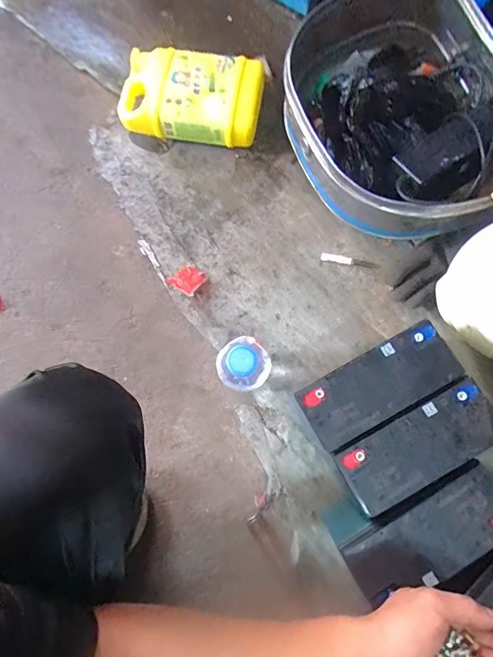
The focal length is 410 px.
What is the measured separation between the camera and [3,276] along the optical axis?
0.68m

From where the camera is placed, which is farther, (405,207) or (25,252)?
(25,252)

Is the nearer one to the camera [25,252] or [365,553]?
[365,553]

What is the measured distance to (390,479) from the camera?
1.393ft

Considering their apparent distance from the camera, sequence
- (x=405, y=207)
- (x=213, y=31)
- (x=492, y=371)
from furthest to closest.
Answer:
(x=213, y=31)
(x=492, y=371)
(x=405, y=207)

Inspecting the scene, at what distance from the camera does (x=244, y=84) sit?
63.3 cm

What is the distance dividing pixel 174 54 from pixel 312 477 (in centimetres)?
69.4

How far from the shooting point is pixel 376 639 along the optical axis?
32.4 centimetres

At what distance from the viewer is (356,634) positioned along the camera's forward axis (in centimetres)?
32.6

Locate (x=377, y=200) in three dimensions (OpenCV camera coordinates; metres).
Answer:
(0.171, -0.168, 0.530)

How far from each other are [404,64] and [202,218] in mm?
393

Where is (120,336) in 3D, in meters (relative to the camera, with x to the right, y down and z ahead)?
(-0.200, 0.013, 0.647)

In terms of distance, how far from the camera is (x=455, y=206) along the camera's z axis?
50.9 cm

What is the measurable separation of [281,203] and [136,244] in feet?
0.82

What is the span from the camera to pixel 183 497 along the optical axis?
60.5 cm

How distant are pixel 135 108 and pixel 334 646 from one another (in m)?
0.75

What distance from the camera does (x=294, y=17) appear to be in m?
0.76

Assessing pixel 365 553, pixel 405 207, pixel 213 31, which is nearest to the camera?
pixel 365 553

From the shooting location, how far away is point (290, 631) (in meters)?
0.32

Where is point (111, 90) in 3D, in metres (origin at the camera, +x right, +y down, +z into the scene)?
(-0.261, -0.460, 0.781)

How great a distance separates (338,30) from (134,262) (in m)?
0.48

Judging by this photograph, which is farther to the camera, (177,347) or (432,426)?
(177,347)

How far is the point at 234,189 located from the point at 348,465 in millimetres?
477
